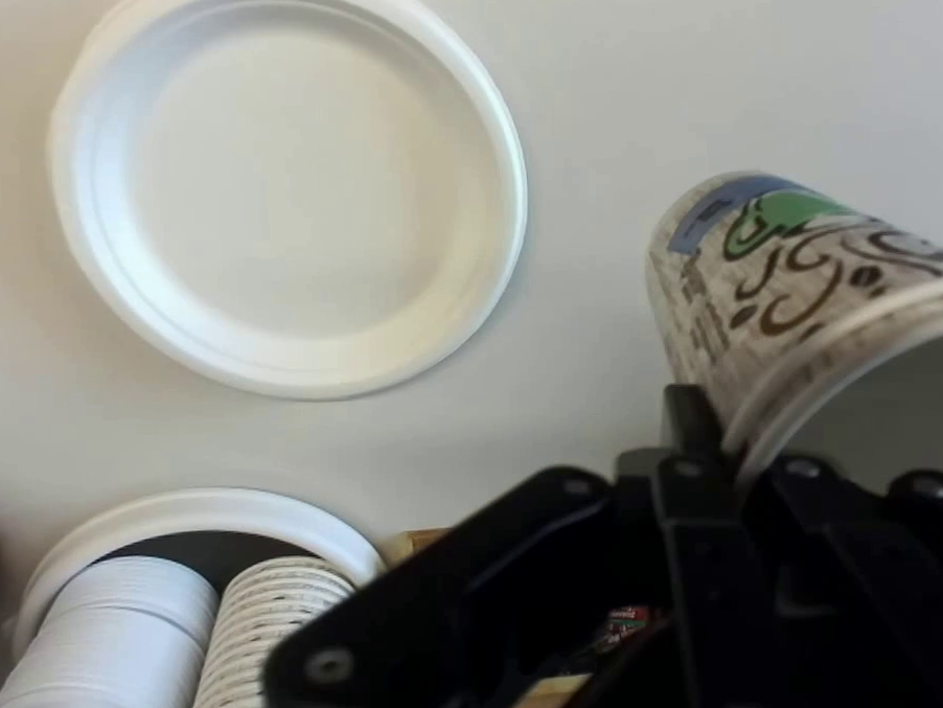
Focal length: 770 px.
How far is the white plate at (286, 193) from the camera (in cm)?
36.0
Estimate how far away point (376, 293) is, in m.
0.42
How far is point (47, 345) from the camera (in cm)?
40.4
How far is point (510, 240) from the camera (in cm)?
41.0
